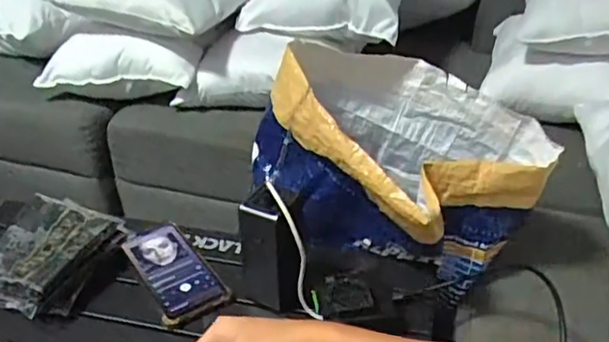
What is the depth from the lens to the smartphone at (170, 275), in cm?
68.5
